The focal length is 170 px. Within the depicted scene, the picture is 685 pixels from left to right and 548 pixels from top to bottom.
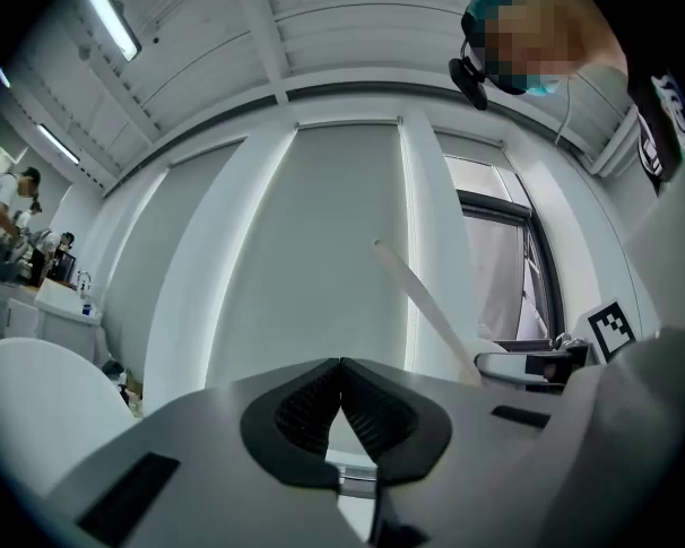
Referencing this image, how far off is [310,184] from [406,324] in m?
0.86

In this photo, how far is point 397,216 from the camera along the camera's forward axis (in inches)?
30.22

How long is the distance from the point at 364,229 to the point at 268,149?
33.76 inches

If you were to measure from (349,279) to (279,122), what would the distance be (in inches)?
52.37

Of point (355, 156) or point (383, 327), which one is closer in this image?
point (383, 327)

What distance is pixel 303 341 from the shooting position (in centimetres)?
60.4

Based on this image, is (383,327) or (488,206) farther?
(488,206)

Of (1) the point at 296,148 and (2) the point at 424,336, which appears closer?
(2) the point at 424,336

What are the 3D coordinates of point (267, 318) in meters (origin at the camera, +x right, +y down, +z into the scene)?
(-0.304, 0.179, 0.647)

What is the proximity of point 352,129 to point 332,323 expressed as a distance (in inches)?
55.37

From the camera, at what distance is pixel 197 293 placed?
0.59 meters

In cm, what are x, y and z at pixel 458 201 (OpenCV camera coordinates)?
(40.2, -25.2, 50.7)

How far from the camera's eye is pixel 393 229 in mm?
742

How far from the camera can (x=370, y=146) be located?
0.99 meters

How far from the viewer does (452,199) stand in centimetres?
51.9

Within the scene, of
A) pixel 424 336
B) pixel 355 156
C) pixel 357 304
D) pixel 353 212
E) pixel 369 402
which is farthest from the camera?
pixel 355 156

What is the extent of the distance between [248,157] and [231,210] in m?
0.40

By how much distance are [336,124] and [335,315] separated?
4.842ft

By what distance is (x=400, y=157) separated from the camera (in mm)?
929

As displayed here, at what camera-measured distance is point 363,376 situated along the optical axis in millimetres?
79

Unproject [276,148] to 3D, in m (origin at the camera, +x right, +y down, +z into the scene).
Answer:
(-0.454, -0.875, 0.992)

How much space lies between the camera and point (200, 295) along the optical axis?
1.972ft

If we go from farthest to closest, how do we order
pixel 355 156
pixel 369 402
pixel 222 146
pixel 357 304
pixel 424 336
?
pixel 222 146, pixel 355 156, pixel 357 304, pixel 424 336, pixel 369 402
